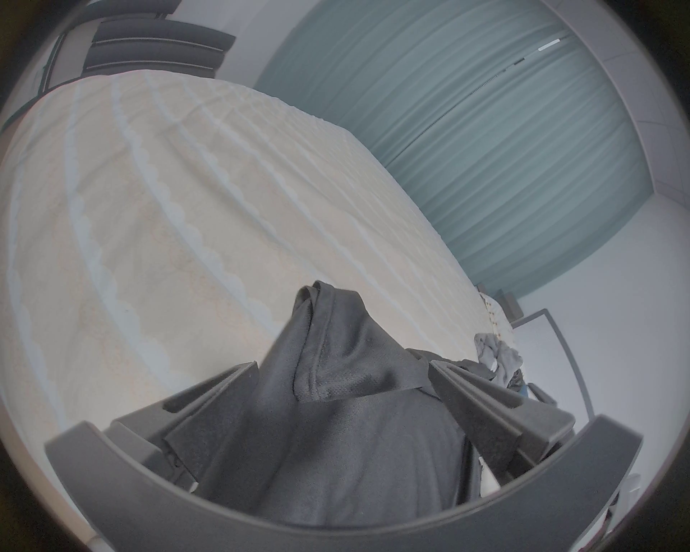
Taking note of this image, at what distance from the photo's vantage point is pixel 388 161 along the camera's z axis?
4.153 feet

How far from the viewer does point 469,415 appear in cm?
5.3

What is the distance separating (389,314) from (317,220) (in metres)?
0.164

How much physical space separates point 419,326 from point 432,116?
57.98 inches

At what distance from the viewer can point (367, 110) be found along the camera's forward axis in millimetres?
1114

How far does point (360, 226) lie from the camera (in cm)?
32.8

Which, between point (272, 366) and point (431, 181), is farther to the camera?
point (431, 181)

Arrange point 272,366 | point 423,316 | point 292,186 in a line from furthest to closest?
point 423,316 → point 292,186 → point 272,366

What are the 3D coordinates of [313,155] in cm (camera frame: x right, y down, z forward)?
(-6.9, -27.1, 37.3)

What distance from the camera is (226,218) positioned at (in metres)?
0.154

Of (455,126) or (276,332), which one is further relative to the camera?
(455,126)

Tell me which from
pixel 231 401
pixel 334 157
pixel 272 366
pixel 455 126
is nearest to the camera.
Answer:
pixel 231 401

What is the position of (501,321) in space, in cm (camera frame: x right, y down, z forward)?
(100.8, 29.4, 95.8)

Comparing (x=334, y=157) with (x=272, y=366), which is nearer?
(x=272, y=366)

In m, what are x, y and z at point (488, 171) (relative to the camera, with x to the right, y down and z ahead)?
(1.034, -0.749, 1.020)

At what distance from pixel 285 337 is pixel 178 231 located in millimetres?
123

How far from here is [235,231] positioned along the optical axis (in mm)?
155

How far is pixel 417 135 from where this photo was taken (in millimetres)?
1091

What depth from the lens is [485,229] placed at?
48.33 inches

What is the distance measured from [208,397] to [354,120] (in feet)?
5.554

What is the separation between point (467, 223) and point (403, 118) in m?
0.929

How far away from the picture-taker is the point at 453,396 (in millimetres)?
66

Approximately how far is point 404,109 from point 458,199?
0.781 metres
